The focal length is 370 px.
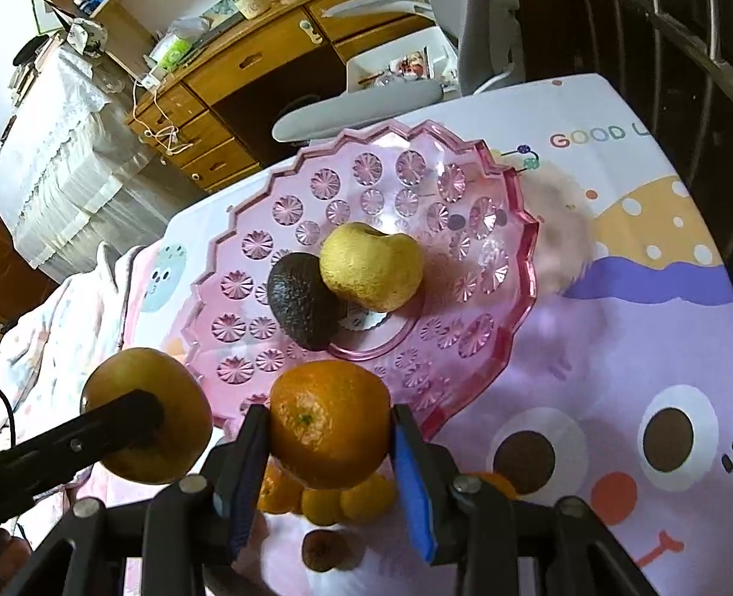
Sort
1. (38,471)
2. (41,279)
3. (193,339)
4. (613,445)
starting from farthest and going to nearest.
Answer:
(41,279)
(193,339)
(613,445)
(38,471)

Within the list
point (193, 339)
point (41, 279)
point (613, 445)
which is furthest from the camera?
point (41, 279)

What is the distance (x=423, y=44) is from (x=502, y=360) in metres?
0.83

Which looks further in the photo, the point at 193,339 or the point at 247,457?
the point at 193,339

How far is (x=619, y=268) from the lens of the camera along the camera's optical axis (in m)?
0.22

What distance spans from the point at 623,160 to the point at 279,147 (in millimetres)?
1441

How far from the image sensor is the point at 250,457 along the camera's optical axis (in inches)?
3.43

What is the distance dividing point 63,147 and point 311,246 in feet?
5.37

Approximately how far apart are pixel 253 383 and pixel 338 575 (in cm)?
16.0

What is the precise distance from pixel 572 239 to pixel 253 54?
1.10 m

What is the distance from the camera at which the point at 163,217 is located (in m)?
1.45

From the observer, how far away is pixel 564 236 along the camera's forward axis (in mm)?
252

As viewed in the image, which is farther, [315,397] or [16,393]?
[16,393]

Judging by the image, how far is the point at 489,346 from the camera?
177mm

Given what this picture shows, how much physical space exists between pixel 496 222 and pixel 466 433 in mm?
138

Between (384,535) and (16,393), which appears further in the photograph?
(16,393)

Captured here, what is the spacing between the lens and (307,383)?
11.3cm

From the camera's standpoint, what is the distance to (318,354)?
0.970 feet

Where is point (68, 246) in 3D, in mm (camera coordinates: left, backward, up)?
(1656, -1547, 320)

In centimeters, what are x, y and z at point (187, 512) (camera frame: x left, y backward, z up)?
(3.7, -6.2, -4.6)

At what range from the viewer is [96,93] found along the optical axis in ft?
3.32

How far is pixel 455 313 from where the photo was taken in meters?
0.25

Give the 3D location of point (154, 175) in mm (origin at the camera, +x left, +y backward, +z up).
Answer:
(892, -1324, 544)
